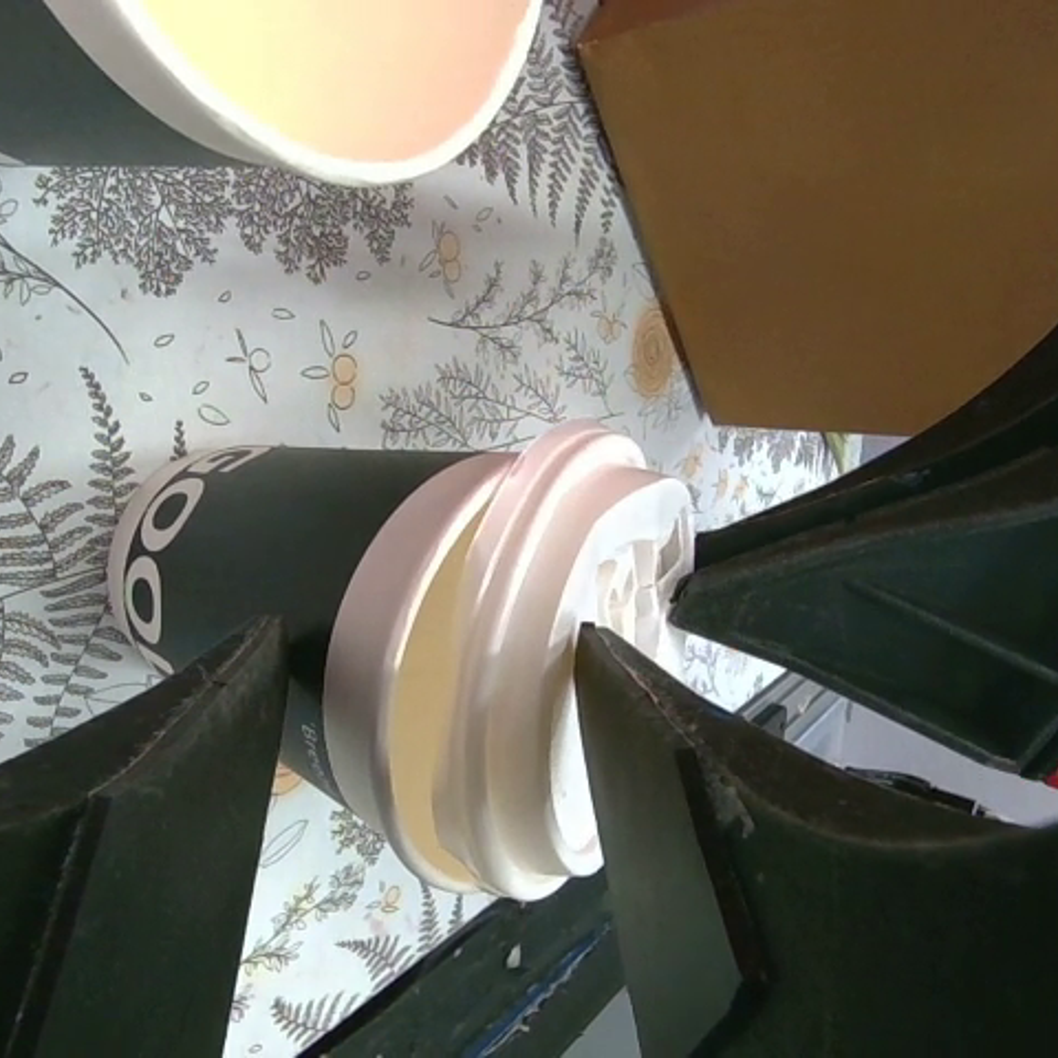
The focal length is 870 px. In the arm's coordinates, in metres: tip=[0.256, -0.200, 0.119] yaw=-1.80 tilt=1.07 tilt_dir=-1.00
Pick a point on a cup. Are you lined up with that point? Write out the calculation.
Cup: at (355, 89)
Going straight down, the gripper lands at: (431, 641)
Error right in the picture ~ -0.020 m
Error up in the picture ~ 0.083 m
Picture right, in the arm's axes = (cos(yaw), sin(yaw)) = (cos(-1.80), sin(-1.80)) = (-0.227, -0.974)
Picture up, in the arm's axes = (-sin(yaw), cos(yaw)) = (0.974, -0.227)
Move = error right * picture right + error up * picture up = -0.020 * (-0.227, -0.974) + 0.083 * (0.974, -0.227) = (0.085, 0.001) m
New position = tip + move = (0.256, -0.200) + (0.085, 0.001) = (0.341, -0.199) m
Distance to move = sqrt(0.085**2 + 0.001**2) = 0.085 m
Lined up (within 0.02 m)? 0.085 >= 0.02, so no
